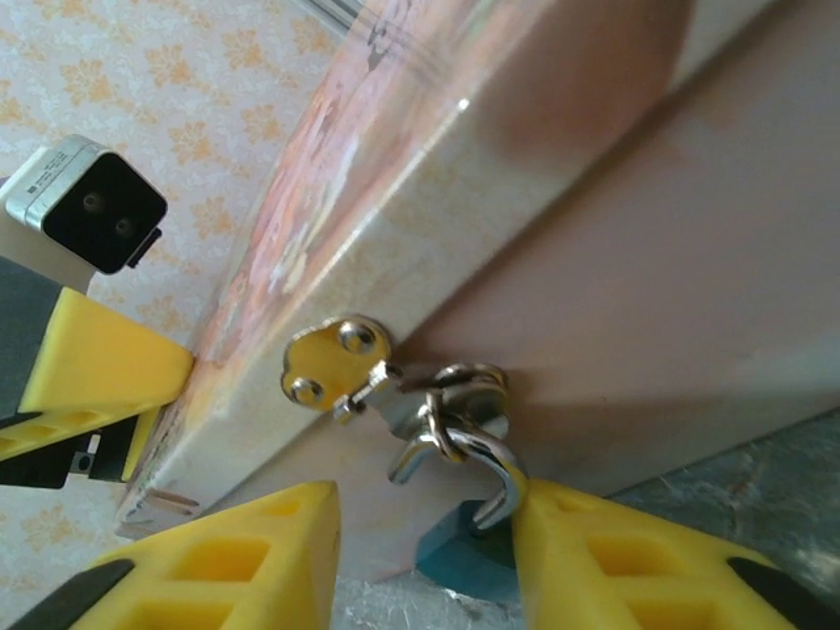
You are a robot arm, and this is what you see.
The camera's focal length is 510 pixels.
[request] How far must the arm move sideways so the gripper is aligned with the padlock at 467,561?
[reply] 0.008 m to the right
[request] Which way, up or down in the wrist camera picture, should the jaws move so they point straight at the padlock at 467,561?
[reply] down
